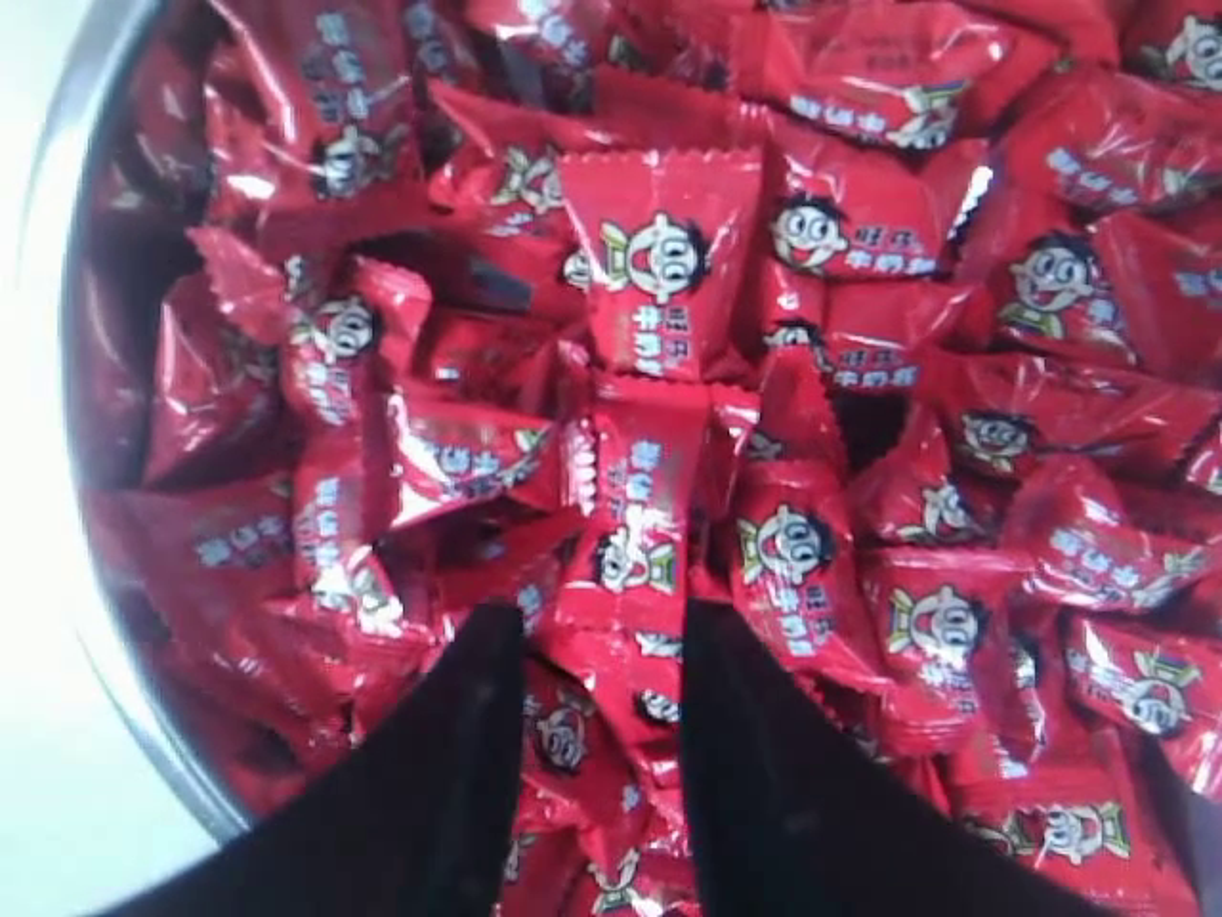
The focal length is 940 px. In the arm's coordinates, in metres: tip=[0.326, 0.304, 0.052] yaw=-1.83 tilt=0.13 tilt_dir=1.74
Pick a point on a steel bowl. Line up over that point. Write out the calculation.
Steel bowl: pixel (73, 319)
Where the gripper would land: (628, 530)
Error right in the image: about -0.087 m
Error up in the image: about 0.031 m
Image right, in the arm's axes = (cos(yaw), sin(yaw)) = (cos(-1.83), sin(-1.83)) = (-0.256, -0.967)
Image up, in the arm's axes = (-sin(yaw), cos(yaw)) = (0.967, -0.256)
Move = error right * image right + error up * image up = -0.087 * (-0.256, -0.967) + 0.031 * (0.967, -0.256) = (0.052, 0.076) m
New position = tip + move = (0.326, 0.304) + (0.052, 0.076) = (0.378, 0.380) m
Length of the move = sqrt(0.052^2 + 0.076^2) = 0.092 m
Lined up before moving (within 0.02 m)? 0.092 >= 0.02, so no
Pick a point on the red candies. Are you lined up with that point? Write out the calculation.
Red candies: pixel (898, 344)
Where the gripper would land: (628, 530)
Error right in the image: about 0.042 m
Error up in the image: about 0.029 m
Image right, in the arm's axes = (cos(yaw), sin(yaw)) = (cos(-1.83), sin(-1.83)) = (-0.256, -0.967)
Image up, in the arm's axes = (-sin(yaw), cos(yaw)) = (0.967, -0.256)
Move = error right * image right + error up * image up = 0.042 * (-0.256, -0.967) + 0.029 * (0.967, -0.256) = (0.017, -0.048) m
New position = tip + move = (0.326, 0.304) + (0.017, -0.048) = (0.343, 0.256) m
Length of the move = sqrt(0.017^2 + (-0.048)^2) = 0.051 m
Lined up (within 0.02 m)? 0.051 >= 0.02, so no
